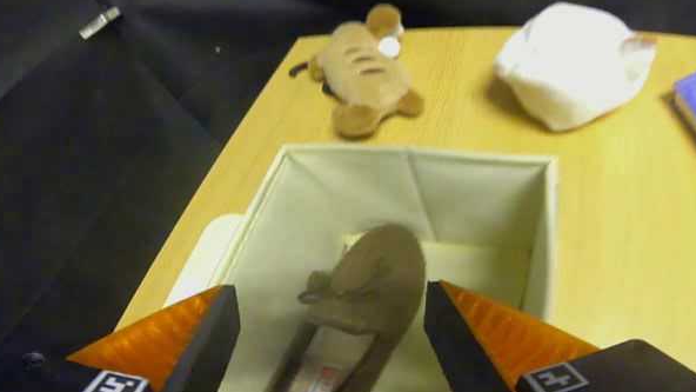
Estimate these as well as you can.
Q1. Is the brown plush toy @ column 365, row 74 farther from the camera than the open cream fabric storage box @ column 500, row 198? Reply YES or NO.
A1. YES.

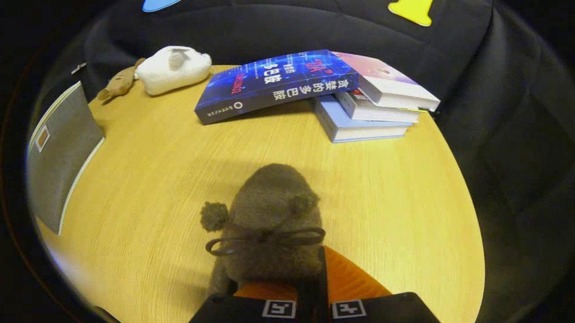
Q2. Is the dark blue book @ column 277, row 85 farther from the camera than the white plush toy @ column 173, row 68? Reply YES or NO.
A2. NO.

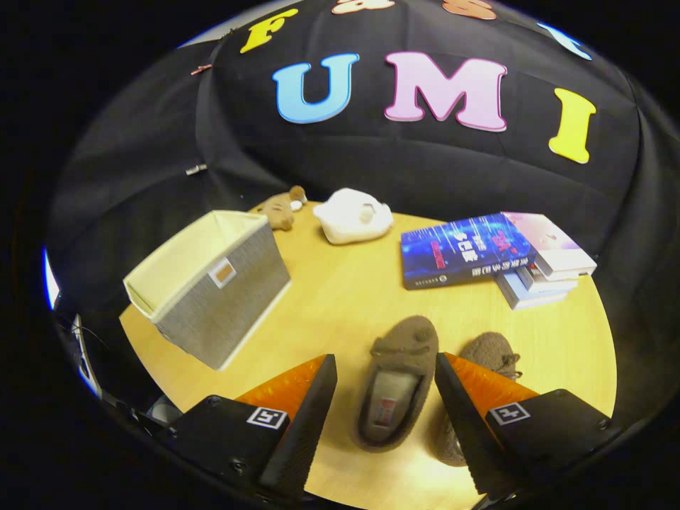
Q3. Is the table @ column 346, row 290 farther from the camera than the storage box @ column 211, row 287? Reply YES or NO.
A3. YES.

